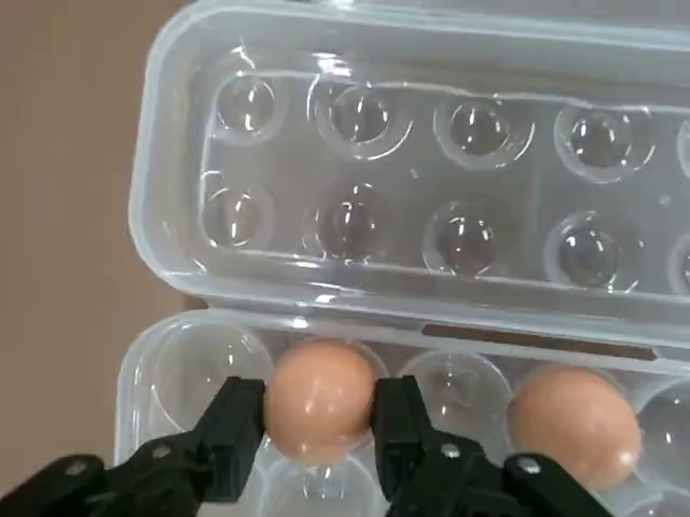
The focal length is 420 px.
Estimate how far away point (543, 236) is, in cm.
16.4
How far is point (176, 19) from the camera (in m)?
0.150
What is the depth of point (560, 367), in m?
0.155
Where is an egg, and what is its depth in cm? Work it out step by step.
Location: (318, 401)
Edge pixels: (320, 340), (320, 463)
Size in pixels = 463 - 340 = 123 px
Real size ≈ 3.7 cm
Depth = focal length · real size / size in pixels = 420 · 3.7 / 123 = 12.6 cm
